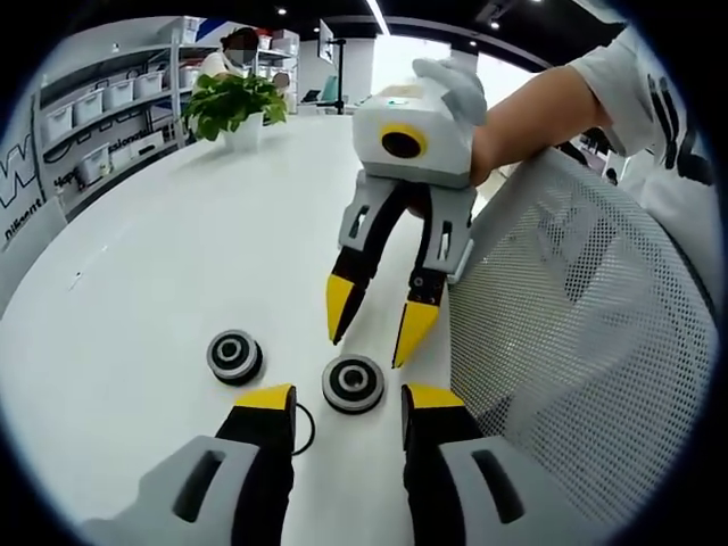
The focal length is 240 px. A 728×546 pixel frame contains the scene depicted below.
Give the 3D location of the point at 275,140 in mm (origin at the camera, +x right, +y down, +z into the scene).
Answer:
(-310, -501, 746)

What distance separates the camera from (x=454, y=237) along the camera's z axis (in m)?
0.145

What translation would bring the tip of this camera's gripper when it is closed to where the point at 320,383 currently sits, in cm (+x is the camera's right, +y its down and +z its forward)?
(-3.3, 2.0, 4.9)

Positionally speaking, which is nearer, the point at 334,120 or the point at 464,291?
the point at 464,291

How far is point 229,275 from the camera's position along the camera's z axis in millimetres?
237

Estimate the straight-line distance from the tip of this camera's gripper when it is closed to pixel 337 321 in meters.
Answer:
0.062

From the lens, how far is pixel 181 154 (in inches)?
29.42

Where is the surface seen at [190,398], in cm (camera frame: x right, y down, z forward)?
(-13.3, 9.5, 13.6)

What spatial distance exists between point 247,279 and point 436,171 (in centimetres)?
20.6

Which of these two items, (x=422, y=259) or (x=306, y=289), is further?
(x=306, y=289)

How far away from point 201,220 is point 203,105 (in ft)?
1.630

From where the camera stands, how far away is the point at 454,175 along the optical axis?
13.1 cm

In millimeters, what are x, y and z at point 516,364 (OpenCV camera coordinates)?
(131, 73, 162)

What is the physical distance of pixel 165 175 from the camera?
532 millimetres

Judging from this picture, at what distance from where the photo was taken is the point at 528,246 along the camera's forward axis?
199 millimetres

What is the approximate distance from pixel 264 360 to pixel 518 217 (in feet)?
0.934

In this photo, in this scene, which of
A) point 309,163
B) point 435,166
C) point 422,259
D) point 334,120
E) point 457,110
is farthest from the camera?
point 334,120

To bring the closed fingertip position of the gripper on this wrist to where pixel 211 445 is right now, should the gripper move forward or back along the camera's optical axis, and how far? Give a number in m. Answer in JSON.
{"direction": "back", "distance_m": 0.066}

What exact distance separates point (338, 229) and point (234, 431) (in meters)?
0.278

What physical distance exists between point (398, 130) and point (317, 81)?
5323mm

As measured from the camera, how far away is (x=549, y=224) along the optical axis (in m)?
0.178

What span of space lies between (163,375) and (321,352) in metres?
0.147

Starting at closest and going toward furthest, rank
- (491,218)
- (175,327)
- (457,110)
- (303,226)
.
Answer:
(457,110) < (175,327) < (491,218) < (303,226)

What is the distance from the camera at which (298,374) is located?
168 millimetres

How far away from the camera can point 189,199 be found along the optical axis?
1.251 ft

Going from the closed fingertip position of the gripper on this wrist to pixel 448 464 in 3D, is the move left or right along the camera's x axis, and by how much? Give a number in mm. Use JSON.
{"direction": "right", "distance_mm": 20}

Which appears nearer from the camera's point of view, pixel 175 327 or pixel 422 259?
pixel 422 259
